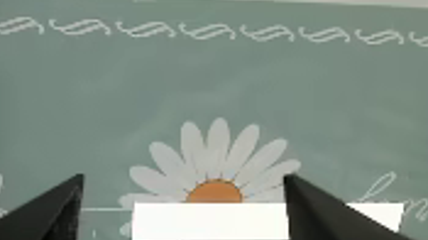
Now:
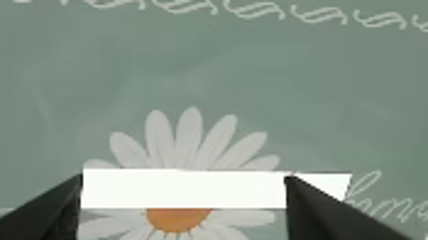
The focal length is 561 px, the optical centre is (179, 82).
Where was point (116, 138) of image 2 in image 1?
[155, 147]
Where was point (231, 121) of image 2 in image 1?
[254, 129]
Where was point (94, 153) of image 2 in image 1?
[137, 159]
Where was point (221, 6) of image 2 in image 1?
[238, 31]
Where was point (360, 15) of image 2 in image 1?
[362, 34]
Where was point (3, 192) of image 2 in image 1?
hidden
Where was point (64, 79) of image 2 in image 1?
[110, 97]
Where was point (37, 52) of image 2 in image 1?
[88, 75]
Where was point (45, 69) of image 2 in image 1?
[94, 89]
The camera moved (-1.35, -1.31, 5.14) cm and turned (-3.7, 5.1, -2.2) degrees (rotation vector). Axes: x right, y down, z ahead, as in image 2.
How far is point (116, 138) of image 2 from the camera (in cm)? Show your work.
Match in image 1: (155, 147)
Lens distortion: small
Corrected for the turn = (155, 147) rotated by (3.7, -5.1, 2.2) degrees = (103, 109)
Shift in y = 109 - 138 = -29 px
Pixels from centre = 109 - 82 = 27 px
Depth = (focal length * move down - pixels from centre * move ahead) / shift = (561 * (-1.31) - 27 * 5.14) / (-29) = (-734.91 - 138.78) / (-29) = -873.69 / (-29) = 30.1 cm
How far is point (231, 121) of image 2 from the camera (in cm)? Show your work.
Match in image 1: (254, 129)
Lens distortion: small
Corrected for the turn = (254, 129) rotated by (3.7, -5.1, 2.2) degrees = (202, 94)
Shift in x = 202 - 231 = -29 px
Pixels from centre = 202 - 179 = 23 px
Depth = (focal length * move right - pixels from centre * move ahead) / shift = (561 * (-1.35) - 23 * 5.14) / (-29) = (-757.35 - 118.22) / (-29) = -875.57 / (-29) = 30.2 cm
